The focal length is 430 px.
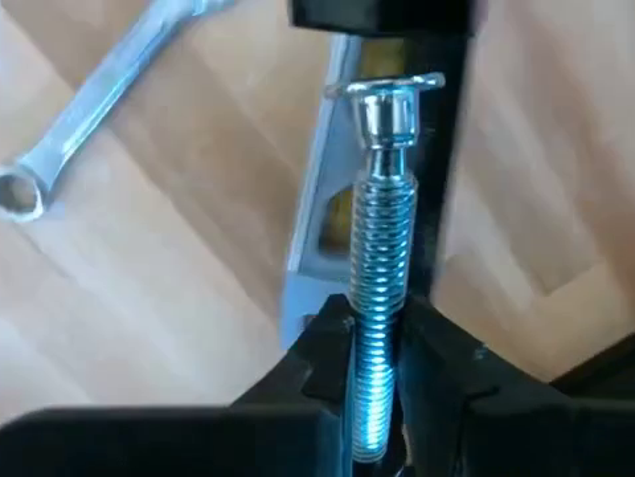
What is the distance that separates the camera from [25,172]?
0.161 metres

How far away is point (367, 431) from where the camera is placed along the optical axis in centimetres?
9.7

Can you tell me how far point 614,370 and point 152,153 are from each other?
0.678ft

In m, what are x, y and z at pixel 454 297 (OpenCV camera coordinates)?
(0.058, 0.025, 0.178)

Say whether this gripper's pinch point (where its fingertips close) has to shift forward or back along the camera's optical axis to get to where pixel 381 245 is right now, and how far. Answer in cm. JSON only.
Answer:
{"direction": "back", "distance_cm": 2.1}

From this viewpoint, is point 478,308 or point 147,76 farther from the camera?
point 478,308

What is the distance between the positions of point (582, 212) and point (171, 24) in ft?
0.553

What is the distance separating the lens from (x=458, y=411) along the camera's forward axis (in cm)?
6.5

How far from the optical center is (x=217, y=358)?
18.8 centimetres

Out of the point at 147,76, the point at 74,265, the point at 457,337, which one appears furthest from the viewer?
the point at 74,265

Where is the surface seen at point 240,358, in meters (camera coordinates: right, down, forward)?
(-0.033, 0.052, 0.188)

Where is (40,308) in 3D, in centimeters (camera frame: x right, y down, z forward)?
(-11.3, 2.8, 18.0)

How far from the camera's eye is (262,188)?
16.3cm

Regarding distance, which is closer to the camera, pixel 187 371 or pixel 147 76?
pixel 147 76

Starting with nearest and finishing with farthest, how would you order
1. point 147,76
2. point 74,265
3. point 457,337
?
1. point 457,337
2. point 147,76
3. point 74,265

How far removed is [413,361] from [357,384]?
0.014 metres

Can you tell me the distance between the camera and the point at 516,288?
0.582ft

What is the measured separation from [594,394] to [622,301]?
42 millimetres

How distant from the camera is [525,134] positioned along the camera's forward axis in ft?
0.514

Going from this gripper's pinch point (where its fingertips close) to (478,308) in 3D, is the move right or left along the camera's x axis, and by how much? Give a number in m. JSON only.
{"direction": "right", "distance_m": 0.053}

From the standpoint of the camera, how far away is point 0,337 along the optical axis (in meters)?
0.184

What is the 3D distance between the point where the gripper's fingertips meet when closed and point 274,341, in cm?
8.8

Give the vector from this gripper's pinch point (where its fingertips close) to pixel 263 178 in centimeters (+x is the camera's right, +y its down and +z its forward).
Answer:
(-3.6, -4.0, 5.3)

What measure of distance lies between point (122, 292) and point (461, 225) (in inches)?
5.49

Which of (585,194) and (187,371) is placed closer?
(585,194)

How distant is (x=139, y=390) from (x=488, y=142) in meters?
0.180

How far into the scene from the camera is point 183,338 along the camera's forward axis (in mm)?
185
